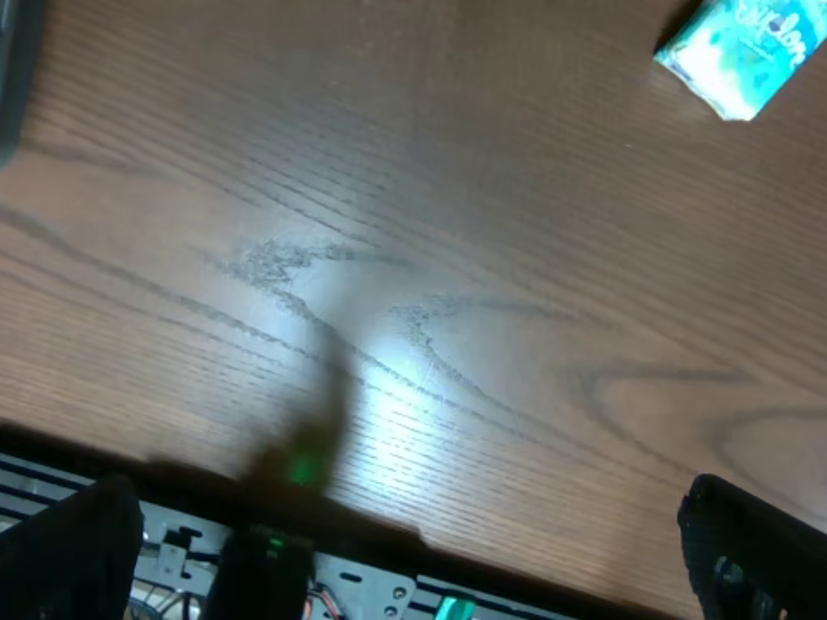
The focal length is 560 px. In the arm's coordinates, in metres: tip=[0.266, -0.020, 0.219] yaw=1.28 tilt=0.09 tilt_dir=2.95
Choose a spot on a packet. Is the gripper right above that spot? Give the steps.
Packet: at (748, 40)
Spot straight below the gripper: (409, 221)
Offset right in the picture ≈ 0.149 m
Offset up in the picture ≈ 0.091 m
Picture right, in the arm's axes = (cos(yaw), sin(yaw)) = (cos(1.28), sin(1.28)) = (0.287, 0.958)
Picture up, in the arm's axes = (-sin(yaw), cos(yaw)) = (-0.958, 0.287)
Move = offset right * picture right + offset up * picture up = 0.149 * (0.287, 0.958) + 0.091 * (-0.958, 0.287) = (-0.044, 0.169) m
New position = tip + move = (0.266, -0.020) + (-0.044, 0.169) = (0.222, 0.149) m
Length of the move = sqrt((-0.044)^2 + 0.169^2) = 0.175 m
Lined up (within 0.02 m)? 0.175 >= 0.02, so no
